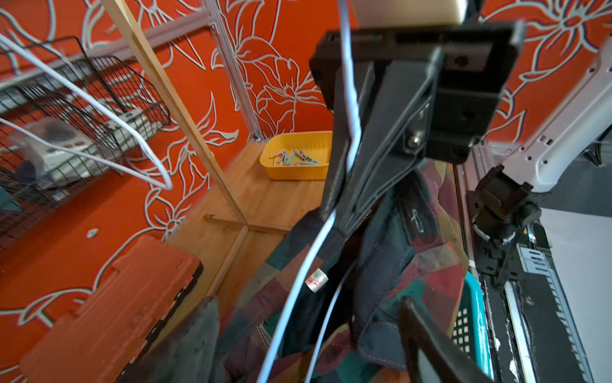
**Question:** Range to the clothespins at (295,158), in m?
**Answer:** 0.731 meters

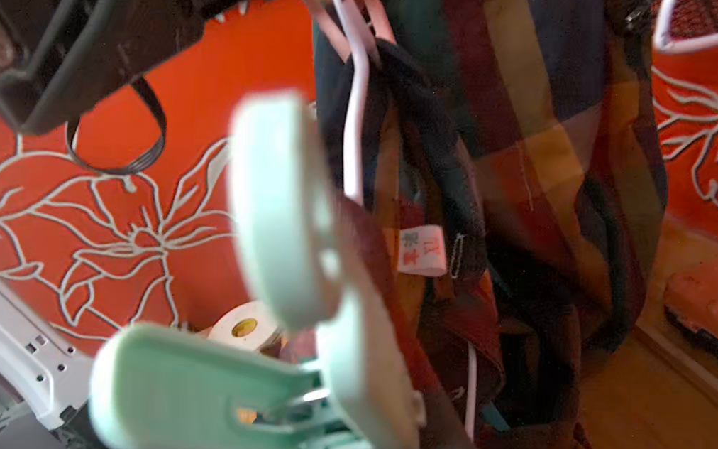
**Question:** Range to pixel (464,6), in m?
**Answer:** 0.405 meters

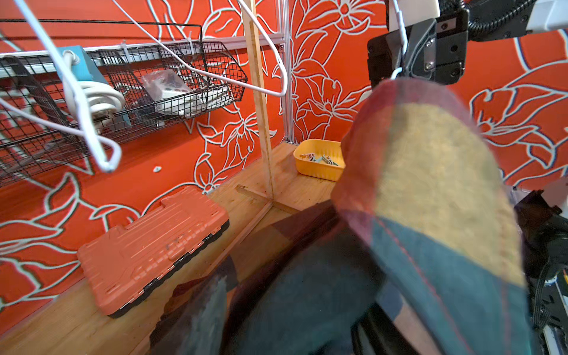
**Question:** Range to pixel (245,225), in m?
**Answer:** 0.531 meters

